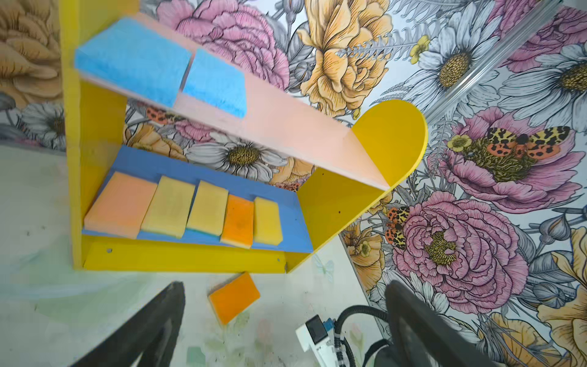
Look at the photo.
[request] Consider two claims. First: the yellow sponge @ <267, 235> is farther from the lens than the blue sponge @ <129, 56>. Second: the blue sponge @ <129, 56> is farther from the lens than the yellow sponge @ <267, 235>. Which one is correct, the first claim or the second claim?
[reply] the first claim
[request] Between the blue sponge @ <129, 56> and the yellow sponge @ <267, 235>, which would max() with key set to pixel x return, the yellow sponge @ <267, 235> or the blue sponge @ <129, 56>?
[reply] the yellow sponge
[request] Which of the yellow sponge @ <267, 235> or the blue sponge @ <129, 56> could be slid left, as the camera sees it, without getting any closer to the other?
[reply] the blue sponge
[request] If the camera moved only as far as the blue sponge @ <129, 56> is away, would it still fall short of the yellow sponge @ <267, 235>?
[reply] yes
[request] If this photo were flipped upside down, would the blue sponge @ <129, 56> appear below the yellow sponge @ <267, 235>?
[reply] yes
